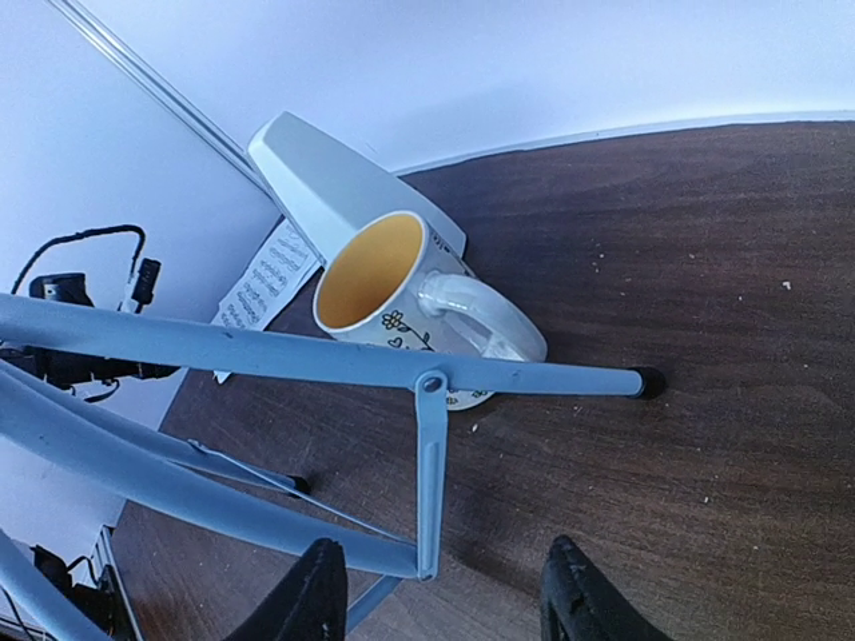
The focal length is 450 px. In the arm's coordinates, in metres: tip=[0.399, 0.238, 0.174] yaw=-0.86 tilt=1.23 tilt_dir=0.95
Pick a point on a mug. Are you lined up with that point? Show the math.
Mug: at (368, 274)
Spot straight below the gripper: (617, 597)
Gap right in the picture ≈ -0.091 m
Gap up in the picture ≈ 0.202 m
Picture right, in the arm's axes = (cos(yaw), sin(yaw)) = (cos(-0.86), sin(-0.86)) = (0.652, -0.758)
Picture up, in the arm's axes = (-sin(yaw), cos(yaw)) = (0.758, 0.652)
Move = gap right × picture right + gap up × picture up = -0.091 × (0.652, -0.758) + 0.202 × (0.758, 0.652) = (0.094, 0.201) m
Goal = tip + move = (0.399, 0.238) + (0.094, 0.201) = (0.493, 0.439) m
Length of the move = √(0.094² + 0.201²) = 0.222 m
Lined up (within 0.02 m)? 0.222 ≥ 0.02, so no
